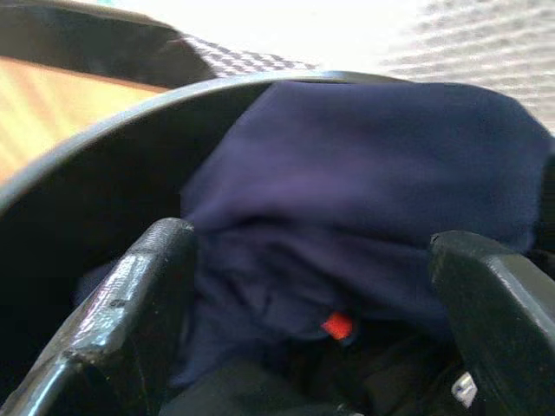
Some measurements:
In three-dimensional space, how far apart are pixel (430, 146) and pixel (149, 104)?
12.8 cm
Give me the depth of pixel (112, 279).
6.6 cm
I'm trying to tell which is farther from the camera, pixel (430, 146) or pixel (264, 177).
pixel (264, 177)
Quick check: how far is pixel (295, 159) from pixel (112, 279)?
9.6 cm
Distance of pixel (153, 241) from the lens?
7.9 cm
